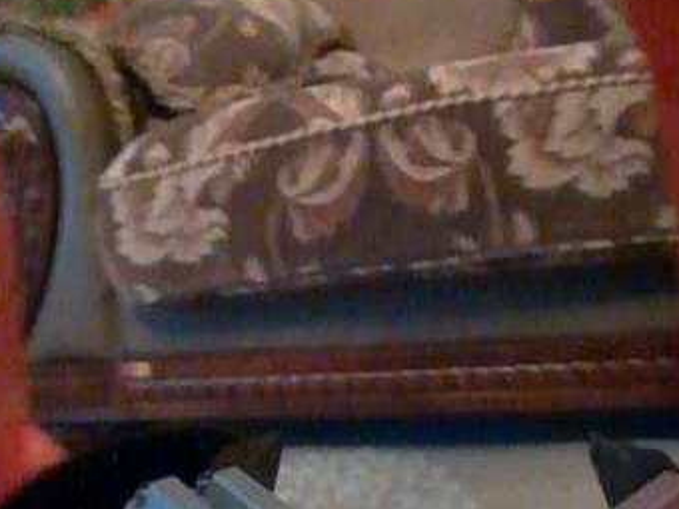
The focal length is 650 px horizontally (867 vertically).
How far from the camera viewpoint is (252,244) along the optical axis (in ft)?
3.191

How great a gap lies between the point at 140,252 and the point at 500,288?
0.551 m

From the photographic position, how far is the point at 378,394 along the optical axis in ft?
3.403

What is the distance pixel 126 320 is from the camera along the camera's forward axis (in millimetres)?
1152

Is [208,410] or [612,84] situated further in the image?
[208,410]

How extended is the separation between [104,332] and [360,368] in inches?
17.96

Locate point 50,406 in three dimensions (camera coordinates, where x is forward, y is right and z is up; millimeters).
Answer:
(1215, -513, -203)

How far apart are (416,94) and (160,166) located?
402 mm

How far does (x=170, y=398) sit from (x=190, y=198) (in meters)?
0.296

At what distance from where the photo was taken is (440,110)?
34.86 inches

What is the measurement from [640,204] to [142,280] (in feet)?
2.402

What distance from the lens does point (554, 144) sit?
83.6 centimetres

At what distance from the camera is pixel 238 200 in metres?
0.977

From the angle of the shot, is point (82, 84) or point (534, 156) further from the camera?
point (82, 84)

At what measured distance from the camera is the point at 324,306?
3.430ft

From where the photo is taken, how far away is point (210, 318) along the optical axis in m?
1.108

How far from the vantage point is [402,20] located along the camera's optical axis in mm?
1743

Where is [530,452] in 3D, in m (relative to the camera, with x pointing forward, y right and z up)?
(0.996, 0.300, -0.232)

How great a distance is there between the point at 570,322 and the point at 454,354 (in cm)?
18.0

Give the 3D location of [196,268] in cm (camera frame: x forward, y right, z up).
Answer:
(100.4, -21.2, -1.5)

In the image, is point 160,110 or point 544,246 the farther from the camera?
point 160,110
